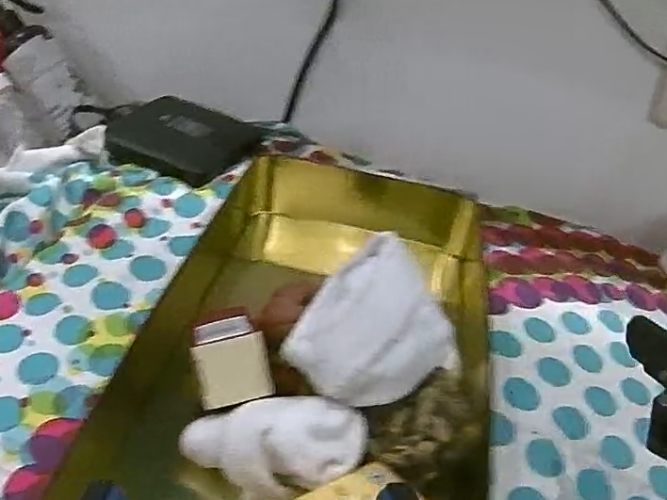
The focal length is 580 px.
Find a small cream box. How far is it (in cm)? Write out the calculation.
Position in the image: (231, 365)
Endpoints: (222, 318), (239, 405)
Size in the image = sqrt((239 - 222)^2 + (405 - 318)^2) = 89 px
True size: about 3.8 cm
Distance = focal length * true size / size in the image = 580 * 3.8 / 89 = 24.8 cm
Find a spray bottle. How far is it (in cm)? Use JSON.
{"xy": [33, 55], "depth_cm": 46.4}
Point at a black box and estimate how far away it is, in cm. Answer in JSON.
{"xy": [179, 135], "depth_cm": 46.3}
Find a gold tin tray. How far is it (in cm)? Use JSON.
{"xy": [259, 215], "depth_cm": 40.6}
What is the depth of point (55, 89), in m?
0.480
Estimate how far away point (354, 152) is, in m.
0.497
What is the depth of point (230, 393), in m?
0.242
